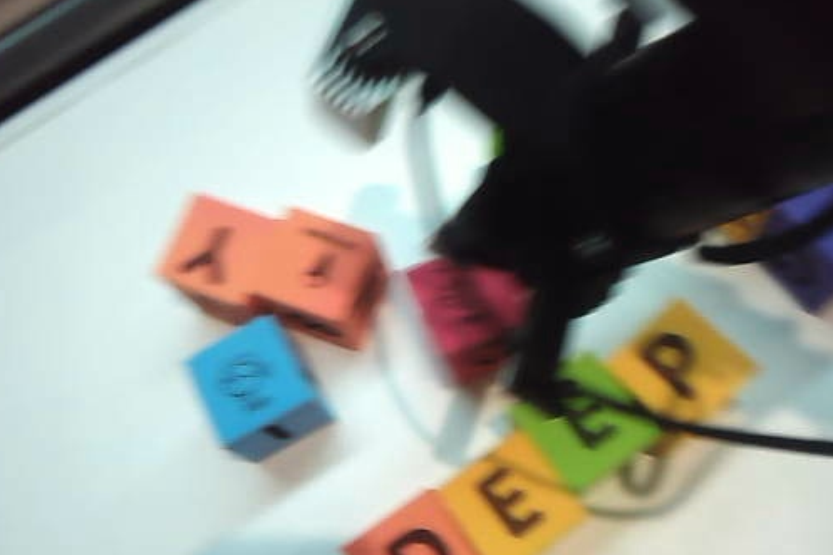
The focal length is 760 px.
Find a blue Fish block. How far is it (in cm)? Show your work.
Pixel: (260, 394)
Edges: (227, 338), (287, 444)
Size in pixels = √((287 − 227)² + (444 − 338)²) = 122 px
Real size ≈ 6.3 cm
Depth = focal length × real size ÷ size in pixels = 760 × 6.3 ÷ 122 = 39.2 cm
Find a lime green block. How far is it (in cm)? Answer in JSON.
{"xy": [589, 450], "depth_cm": 34.3}
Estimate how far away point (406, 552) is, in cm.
33.9
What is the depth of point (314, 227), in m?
0.39
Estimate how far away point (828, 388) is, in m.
0.39
